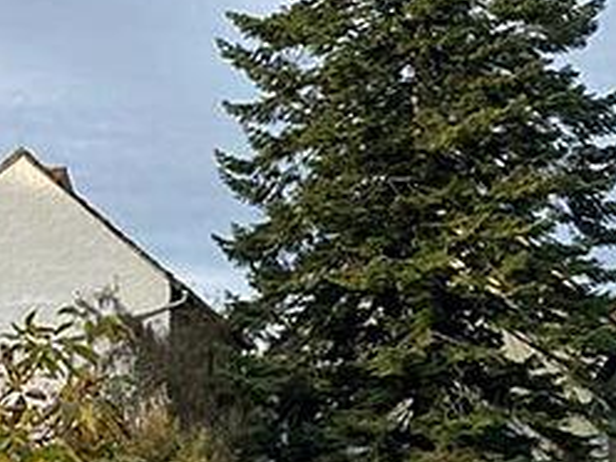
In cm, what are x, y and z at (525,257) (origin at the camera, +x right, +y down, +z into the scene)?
(367, 44, 2821)

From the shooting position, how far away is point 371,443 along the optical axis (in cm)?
2883

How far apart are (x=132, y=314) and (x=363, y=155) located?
5.16 metres

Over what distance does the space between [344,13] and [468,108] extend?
3115 mm

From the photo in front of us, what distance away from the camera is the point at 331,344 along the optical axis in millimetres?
30264

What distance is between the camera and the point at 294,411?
29869 millimetres

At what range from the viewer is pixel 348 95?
98.4 feet

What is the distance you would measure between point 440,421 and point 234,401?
3.64 metres

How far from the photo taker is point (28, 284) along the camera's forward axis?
32638 millimetres

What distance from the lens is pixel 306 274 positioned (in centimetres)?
2972

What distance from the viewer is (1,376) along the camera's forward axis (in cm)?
680

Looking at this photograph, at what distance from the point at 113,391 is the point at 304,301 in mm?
23216

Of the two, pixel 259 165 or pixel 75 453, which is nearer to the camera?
pixel 75 453

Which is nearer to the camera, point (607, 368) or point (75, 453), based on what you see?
point (75, 453)

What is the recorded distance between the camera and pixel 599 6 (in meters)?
30.8

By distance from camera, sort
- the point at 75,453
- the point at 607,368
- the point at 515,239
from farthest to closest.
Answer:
the point at 607,368 → the point at 515,239 → the point at 75,453

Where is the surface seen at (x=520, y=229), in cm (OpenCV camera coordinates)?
(357, -2, 2808)

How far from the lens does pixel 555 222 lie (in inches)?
1147

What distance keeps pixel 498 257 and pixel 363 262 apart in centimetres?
246

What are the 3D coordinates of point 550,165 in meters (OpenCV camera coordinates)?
(4.34, -1.18, 29.86)

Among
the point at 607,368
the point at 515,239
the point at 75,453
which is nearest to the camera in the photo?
the point at 75,453

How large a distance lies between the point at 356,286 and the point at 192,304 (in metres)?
4.50
